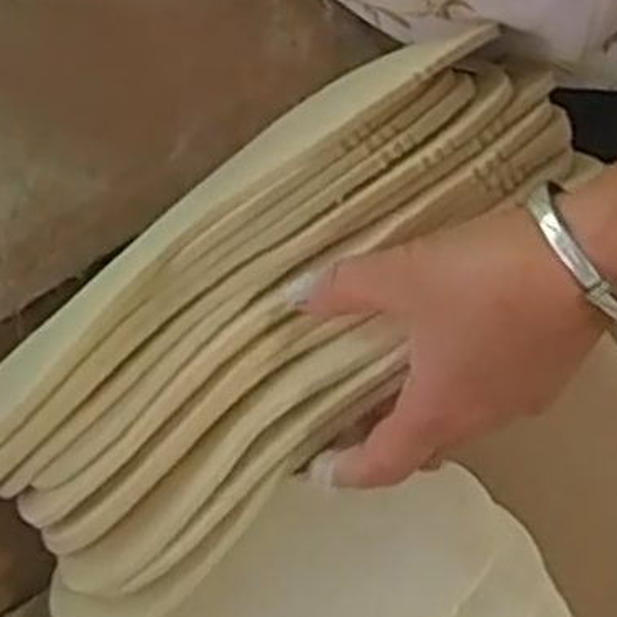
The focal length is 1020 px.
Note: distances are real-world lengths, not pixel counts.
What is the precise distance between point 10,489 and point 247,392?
0.112 metres

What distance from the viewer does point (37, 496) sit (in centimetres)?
43.7

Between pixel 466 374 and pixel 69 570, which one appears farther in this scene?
pixel 69 570

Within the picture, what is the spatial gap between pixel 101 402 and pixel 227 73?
17.5 centimetres

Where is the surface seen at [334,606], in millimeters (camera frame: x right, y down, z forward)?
(11, 127, 444)

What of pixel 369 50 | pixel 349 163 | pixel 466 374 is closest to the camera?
pixel 466 374

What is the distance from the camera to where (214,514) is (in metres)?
0.422

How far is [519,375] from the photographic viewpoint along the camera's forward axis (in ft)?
1.188

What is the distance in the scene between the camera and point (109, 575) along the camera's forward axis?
0.430 meters

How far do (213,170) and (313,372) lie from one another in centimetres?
12.6

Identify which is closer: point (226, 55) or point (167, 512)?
point (167, 512)

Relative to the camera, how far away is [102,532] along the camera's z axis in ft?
1.402

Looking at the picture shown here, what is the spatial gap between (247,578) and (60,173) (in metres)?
0.210

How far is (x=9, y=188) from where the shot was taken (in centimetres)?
49.1

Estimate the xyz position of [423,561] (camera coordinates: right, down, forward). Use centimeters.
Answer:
(4.9, 10.8, 44.6)

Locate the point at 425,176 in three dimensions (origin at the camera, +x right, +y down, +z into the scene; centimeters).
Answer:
(4.6, -5.2, 40.2)

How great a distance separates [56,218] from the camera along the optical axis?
49.0cm

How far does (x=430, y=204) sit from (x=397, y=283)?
4.8 centimetres

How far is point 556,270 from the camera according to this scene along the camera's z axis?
330mm

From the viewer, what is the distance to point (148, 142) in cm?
49.6

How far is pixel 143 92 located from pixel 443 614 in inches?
10.99

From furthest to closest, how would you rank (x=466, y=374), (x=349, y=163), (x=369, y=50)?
1. (x=369, y=50)
2. (x=349, y=163)
3. (x=466, y=374)

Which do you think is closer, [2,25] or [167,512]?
[167,512]
